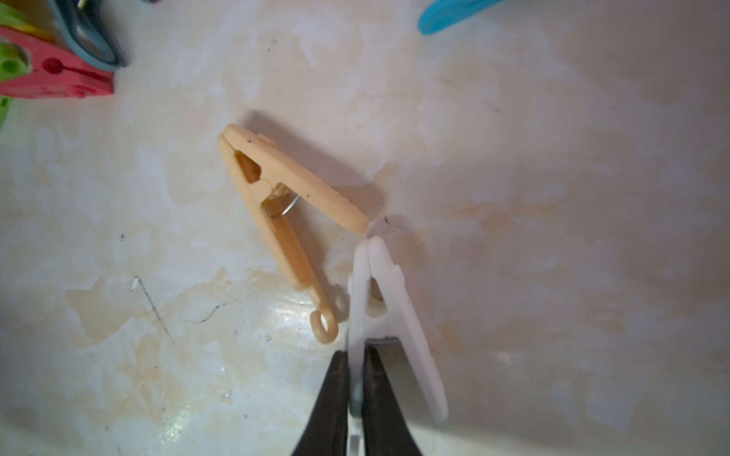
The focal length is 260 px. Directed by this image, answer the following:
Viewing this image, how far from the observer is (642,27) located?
0.242 feet

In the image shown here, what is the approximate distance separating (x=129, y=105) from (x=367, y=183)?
0.115 meters

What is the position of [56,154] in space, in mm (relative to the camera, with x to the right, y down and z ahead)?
(-152, -32, 128)

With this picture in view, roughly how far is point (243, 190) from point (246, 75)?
45 millimetres

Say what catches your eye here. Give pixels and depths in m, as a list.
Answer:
- white clothespin (388, 301): 0.088 m
- tabletop (554, 198): 0.082 m
- beige clothespin (272, 198): 0.092 m

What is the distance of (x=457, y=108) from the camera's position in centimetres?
8.6

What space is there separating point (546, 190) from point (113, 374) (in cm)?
21.3

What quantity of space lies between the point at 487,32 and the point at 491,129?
0.093ft

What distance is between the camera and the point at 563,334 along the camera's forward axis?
0.281 feet

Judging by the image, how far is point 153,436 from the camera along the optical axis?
0.132 meters

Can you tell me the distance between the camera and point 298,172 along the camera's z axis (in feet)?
0.292

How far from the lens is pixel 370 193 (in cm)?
9.5

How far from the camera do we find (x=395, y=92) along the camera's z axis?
9.0 centimetres

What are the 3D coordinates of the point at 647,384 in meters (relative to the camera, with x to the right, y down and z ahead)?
(0.093, 0.048, 0.082)

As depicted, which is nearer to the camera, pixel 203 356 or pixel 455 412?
pixel 455 412

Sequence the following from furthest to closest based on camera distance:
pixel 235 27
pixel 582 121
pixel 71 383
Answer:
pixel 71 383, pixel 235 27, pixel 582 121

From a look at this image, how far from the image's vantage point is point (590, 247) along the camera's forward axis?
82 millimetres

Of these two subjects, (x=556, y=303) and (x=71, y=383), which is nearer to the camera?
(x=556, y=303)
